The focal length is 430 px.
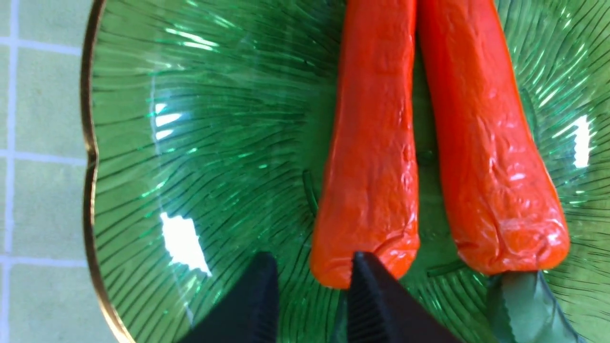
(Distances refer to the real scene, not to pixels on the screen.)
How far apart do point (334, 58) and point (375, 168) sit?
0.050 m

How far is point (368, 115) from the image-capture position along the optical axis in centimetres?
14.1

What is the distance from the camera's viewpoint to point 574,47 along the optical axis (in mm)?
178

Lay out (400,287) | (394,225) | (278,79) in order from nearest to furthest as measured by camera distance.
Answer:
(400,287) < (394,225) < (278,79)

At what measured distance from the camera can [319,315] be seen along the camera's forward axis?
0.178 meters

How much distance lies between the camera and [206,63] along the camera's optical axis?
0.149 metres

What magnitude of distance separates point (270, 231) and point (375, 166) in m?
0.053

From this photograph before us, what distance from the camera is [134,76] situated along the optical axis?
0.133 meters

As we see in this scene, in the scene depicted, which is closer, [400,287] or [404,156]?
[400,287]

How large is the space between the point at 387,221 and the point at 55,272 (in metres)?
0.125

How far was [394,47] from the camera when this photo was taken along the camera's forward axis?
0.140 meters

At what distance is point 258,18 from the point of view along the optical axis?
0.153 metres

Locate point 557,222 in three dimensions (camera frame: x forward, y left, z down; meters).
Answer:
(0.148, -0.086, 0.016)

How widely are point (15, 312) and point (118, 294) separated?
6.1 centimetres

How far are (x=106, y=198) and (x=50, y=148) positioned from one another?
0.046m

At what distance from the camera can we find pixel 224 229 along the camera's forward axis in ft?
0.538

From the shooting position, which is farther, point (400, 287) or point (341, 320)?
point (341, 320)

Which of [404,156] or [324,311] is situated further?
[324,311]

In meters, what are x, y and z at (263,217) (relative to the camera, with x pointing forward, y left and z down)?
(0.169, 0.017, 0.016)

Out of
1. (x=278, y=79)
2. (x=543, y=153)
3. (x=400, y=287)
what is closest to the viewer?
(x=400, y=287)

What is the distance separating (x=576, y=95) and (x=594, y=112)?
12 millimetres

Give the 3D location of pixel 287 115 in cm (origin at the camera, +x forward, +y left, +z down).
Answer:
(16.5, 0.8, -2.4)

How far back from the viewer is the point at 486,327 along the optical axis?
0.620 ft
